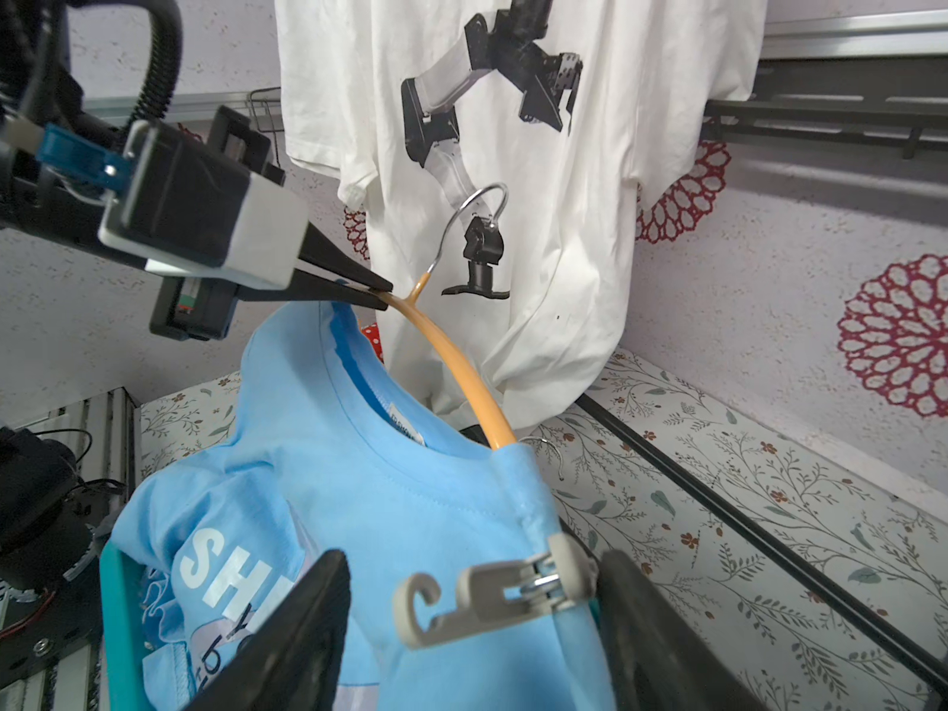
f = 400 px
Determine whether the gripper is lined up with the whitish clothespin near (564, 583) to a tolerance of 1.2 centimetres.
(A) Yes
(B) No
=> B
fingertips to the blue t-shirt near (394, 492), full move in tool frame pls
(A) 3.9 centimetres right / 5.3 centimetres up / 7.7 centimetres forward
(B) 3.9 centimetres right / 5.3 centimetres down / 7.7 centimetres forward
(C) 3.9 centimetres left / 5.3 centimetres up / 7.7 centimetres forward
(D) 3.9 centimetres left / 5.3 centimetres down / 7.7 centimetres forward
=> D
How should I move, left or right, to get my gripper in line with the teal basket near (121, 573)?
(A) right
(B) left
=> B
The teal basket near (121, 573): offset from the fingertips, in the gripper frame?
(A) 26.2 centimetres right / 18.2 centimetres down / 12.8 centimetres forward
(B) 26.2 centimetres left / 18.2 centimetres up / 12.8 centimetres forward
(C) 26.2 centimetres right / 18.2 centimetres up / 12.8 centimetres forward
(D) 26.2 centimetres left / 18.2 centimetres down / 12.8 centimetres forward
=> D
